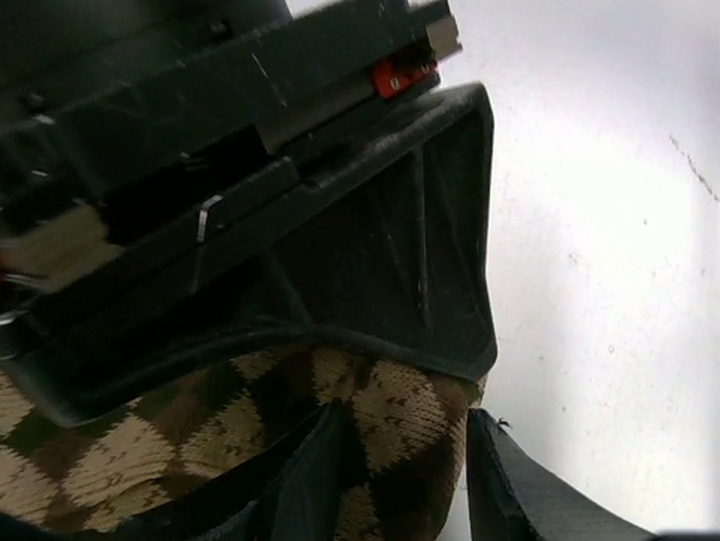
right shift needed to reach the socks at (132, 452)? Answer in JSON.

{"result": false}

